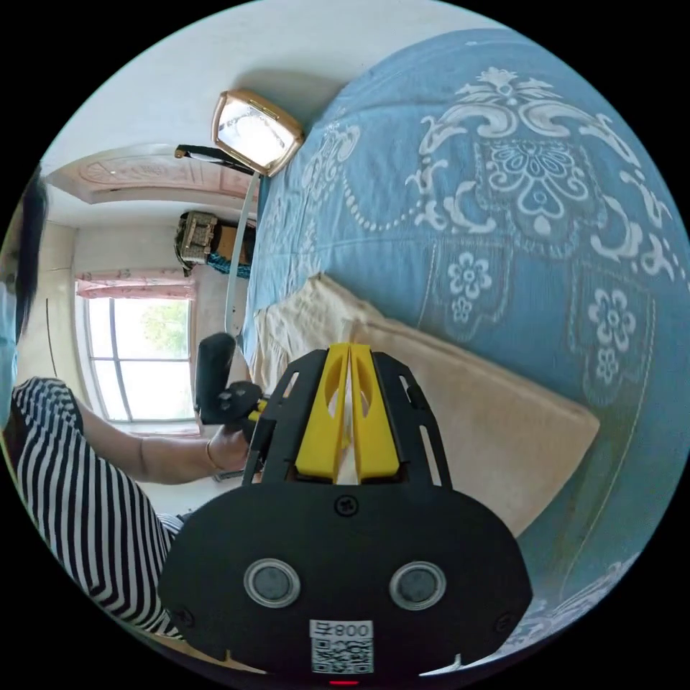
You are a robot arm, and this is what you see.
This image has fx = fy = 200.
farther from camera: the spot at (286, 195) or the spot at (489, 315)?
The spot at (286, 195) lies farther out.
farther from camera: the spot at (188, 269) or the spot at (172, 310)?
The spot at (172, 310) lies farther out.
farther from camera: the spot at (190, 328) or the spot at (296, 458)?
The spot at (190, 328) lies farther out.
